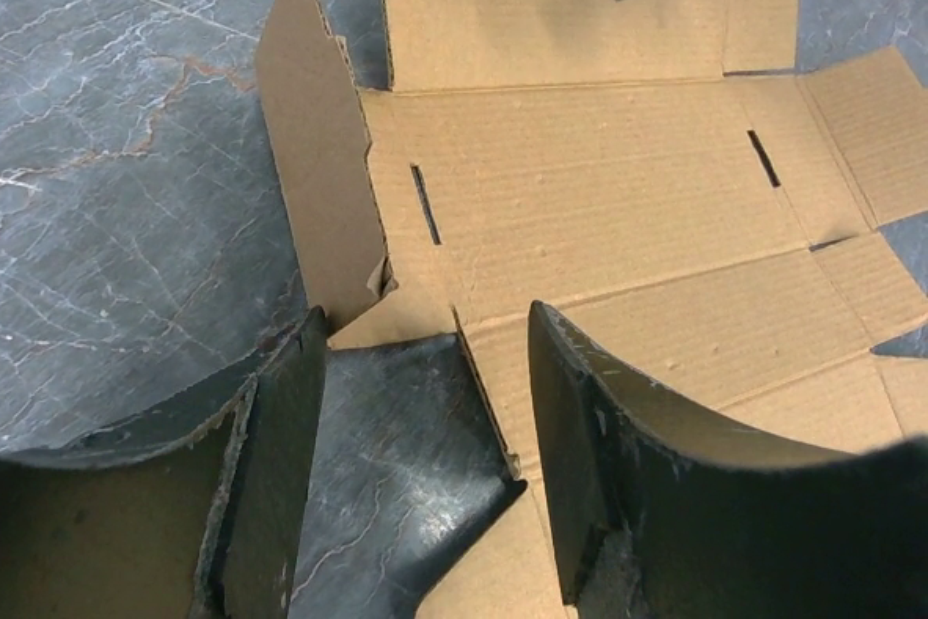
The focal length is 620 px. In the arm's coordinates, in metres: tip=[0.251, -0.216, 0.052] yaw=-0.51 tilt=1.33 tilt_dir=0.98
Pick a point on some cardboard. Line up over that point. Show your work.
Cardboard: pixel (580, 151)
Spot straight below the gripper: (381, 367)
Error right in the picture ≈ 0.077 m
Error up in the picture ≈ 0.091 m
Picture right, in the arm's axes = (cos(yaw), sin(yaw)) = (cos(-0.51), sin(-0.51)) = (0.873, -0.488)
Picture up, in the arm's axes = (-sin(yaw), cos(yaw)) = (0.488, 0.873)
Move = error right × picture right + error up × picture up = 0.077 × (0.873, -0.488) + 0.091 × (0.488, 0.873) = (0.112, 0.042) m
Goal = tip + move = (0.251, -0.216) + (0.112, 0.042) = (0.363, -0.174) m
Distance to move = √(0.112² + 0.042²) = 0.120 m
Lined up already (within 0.02 m)? 0.120 ≥ 0.02, so no
